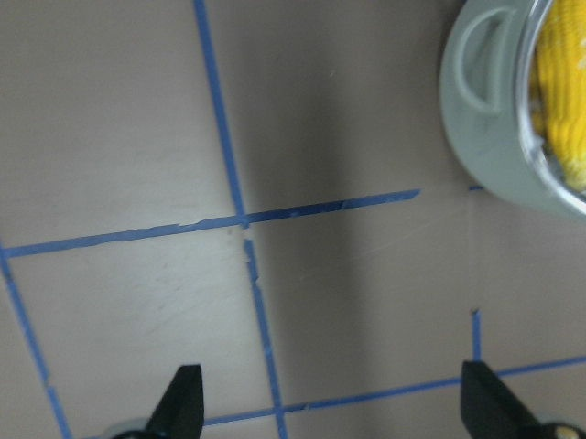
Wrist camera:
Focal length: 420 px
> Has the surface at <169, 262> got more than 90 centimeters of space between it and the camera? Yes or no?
No.
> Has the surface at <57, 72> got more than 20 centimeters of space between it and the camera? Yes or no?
Yes.
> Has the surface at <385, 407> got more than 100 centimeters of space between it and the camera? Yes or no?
No.
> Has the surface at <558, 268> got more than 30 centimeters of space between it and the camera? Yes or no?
Yes.
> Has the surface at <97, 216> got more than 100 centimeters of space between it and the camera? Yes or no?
No.
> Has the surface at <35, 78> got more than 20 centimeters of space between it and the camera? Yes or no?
Yes.
